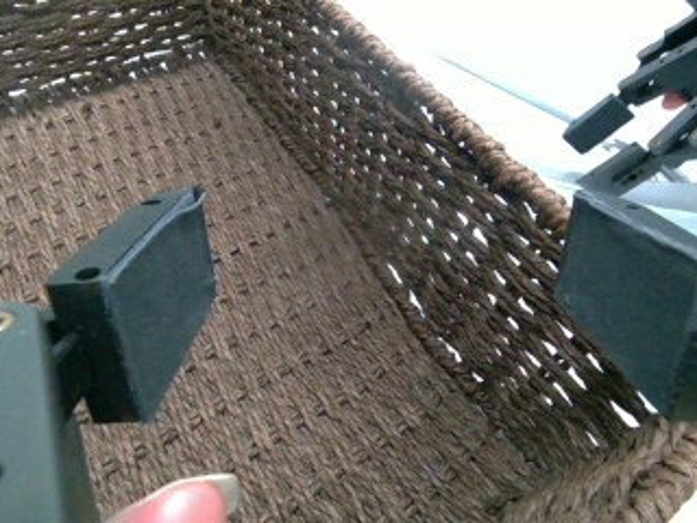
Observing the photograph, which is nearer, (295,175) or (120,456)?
(120,456)

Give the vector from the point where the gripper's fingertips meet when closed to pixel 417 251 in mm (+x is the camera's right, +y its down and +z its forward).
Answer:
(26, 0, 118)

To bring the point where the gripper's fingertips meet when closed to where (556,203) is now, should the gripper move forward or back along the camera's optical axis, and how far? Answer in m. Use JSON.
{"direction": "forward", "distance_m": 0.037}

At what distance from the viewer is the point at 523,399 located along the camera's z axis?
0.195m

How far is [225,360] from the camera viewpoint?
0.229 m

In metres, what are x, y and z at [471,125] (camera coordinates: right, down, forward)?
(0.043, -0.047, 0.162)

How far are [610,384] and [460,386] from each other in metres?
0.086

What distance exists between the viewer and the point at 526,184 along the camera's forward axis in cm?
14.8

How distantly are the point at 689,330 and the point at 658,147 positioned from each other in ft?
0.730

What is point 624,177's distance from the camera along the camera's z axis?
27.0 centimetres

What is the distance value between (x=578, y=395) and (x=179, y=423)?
0.164 m

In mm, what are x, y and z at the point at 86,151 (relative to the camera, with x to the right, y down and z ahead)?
(-166, -69, 301)

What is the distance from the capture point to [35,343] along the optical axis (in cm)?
6.4

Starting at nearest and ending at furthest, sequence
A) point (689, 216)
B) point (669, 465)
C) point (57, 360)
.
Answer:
point (57, 360) < point (669, 465) < point (689, 216)

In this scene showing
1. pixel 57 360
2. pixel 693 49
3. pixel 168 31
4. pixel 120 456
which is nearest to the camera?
pixel 57 360

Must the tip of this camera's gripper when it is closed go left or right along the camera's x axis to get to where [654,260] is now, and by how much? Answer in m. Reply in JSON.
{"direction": "right", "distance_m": 0.045}

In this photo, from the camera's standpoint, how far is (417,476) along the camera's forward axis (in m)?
0.205

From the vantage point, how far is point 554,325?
0.163 m

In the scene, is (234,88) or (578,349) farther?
(234,88)

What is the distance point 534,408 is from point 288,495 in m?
0.108

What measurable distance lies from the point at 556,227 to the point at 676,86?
0.208 m

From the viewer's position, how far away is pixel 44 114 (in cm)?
31.6

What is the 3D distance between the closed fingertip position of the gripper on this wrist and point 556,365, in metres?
0.102

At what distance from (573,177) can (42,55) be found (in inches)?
14.43

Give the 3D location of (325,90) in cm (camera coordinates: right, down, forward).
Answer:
(-1.2, -8.7, 24.0)

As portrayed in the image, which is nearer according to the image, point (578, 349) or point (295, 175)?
point (578, 349)

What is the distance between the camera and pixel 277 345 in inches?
9.27
